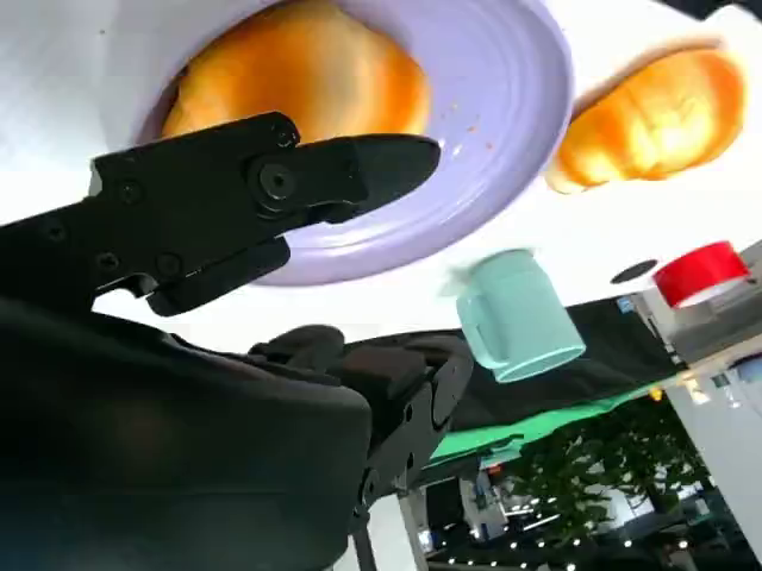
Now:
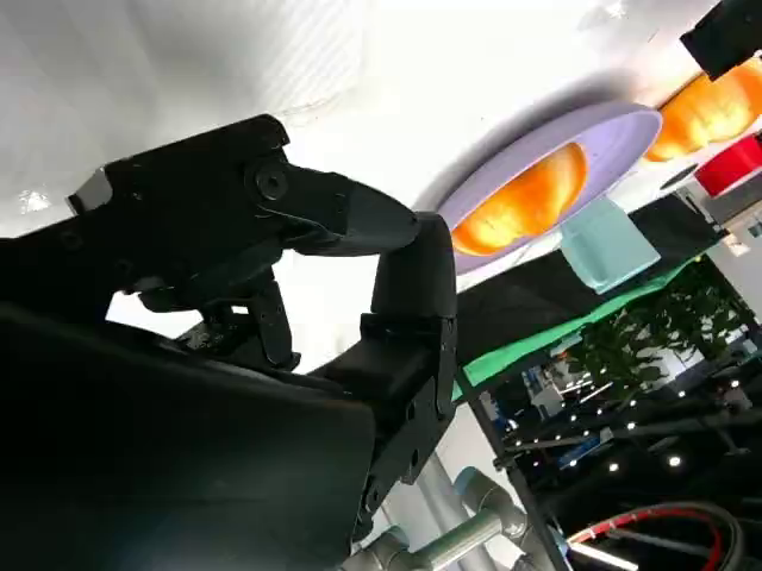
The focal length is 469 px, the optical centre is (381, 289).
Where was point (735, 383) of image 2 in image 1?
[683, 544]
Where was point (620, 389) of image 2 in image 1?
[564, 524]
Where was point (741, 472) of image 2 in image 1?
out of view
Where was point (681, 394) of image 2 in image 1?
[627, 544]
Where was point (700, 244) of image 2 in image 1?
[656, 373]
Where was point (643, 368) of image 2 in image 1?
[590, 505]
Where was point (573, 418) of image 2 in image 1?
[513, 545]
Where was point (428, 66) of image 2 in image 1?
out of view
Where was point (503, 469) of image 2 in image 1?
out of view
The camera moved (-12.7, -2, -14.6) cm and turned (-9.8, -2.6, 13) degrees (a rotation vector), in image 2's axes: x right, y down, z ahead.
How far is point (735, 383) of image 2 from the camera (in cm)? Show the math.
In image 1: (683, 544)
Lens distortion: small
Corrected for the turn = (683, 544) rotated by (9.8, 2.6, -13) degrees = (734, 383)
Parallax in x = 734 - 735 = -1 px, too small to triangulate
Estimated depth ≈ 445.1 cm
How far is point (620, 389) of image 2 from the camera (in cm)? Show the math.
In image 1: (564, 524)
Lens distortion: small
Corrected for the turn = (564, 524) rotated by (9.8, 2.6, -13) degrees = (615, 389)
Parallax in x = 615 - 620 = -5 px, too small to triangulate
Estimated depth ≈ 451.5 cm
